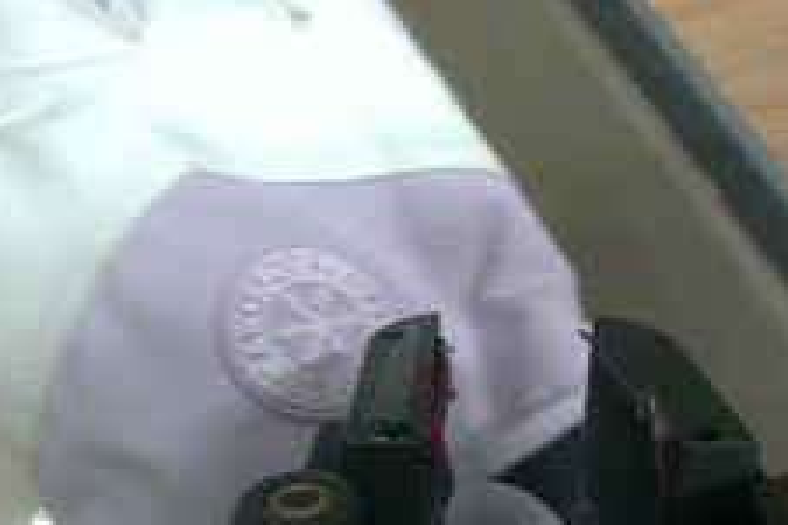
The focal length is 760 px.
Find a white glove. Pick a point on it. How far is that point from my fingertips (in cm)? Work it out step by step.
Where the fingertips would meet: pixel (509, 408), depth ≈ 11.4 cm
White glove: pixel (138, 162), depth ≈ 10.9 cm
Forward = object depth - fingertip depth = 10.9 - 11.4 = -0.5 cm
Right of the fingertips ≈ -5.4 cm
Down from the fingertips ≈ -3.6 cm
Straight-line distance = √(forward² + right² + down²) = √((-0.5)² + (-5.4)² + (-3.6)²) = 6.5 cm
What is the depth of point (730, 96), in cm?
26.5
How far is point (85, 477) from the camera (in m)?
0.104
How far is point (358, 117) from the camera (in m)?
0.131
